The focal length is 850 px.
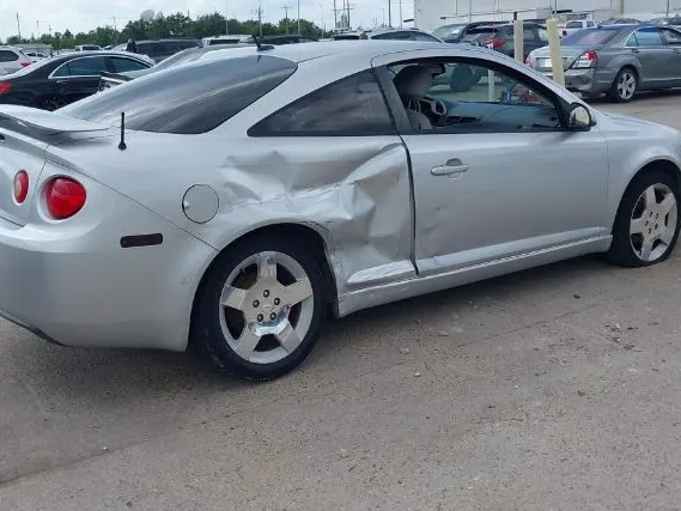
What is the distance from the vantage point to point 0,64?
24909mm

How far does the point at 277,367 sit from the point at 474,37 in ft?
70.2

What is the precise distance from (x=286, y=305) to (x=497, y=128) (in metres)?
1.70

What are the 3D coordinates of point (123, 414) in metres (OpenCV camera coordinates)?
(-0.96, 0.70, 3.75)

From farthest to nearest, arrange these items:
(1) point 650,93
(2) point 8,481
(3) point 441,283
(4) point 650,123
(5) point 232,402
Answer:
(1) point 650,93 → (4) point 650,123 → (3) point 441,283 → (5) point 232,402 → (2) point 8,481

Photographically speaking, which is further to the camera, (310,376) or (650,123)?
(650,123)

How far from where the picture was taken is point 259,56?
4492 millimetres

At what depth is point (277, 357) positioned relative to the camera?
4042mm

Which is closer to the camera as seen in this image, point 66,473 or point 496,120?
point 66,473

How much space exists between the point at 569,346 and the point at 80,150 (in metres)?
2.59

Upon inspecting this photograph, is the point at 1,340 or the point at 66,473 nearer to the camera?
the point at 66,473

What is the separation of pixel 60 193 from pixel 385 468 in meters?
1.73

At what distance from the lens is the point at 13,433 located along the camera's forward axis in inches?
141

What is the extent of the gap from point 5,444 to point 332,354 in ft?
5.35

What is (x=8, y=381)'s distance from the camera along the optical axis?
162 inches

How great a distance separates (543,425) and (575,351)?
0.86 m

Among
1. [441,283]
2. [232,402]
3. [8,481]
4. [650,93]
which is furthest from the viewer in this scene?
[650,93]

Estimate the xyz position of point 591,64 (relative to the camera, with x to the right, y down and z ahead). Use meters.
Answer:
(4.62, -3.53, 15.77)

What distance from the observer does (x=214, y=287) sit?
374 centimetres

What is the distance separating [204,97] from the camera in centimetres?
402

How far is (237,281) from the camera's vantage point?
12.8 ft

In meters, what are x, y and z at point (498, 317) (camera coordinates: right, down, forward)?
(0.88, 0.35, 4.85)

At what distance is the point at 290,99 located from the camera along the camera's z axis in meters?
4.09
